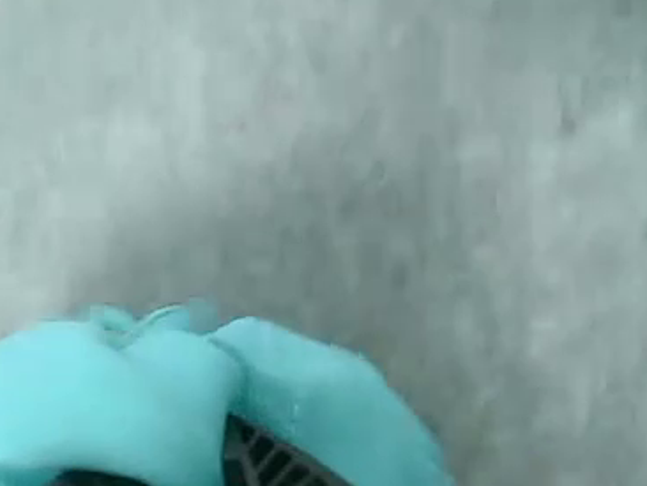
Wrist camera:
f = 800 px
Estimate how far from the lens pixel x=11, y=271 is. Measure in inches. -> 12.4in.
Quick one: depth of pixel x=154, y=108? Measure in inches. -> 12.6in.
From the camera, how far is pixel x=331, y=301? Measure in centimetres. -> 27.5cm.
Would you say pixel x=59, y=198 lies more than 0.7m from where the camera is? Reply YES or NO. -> NO.
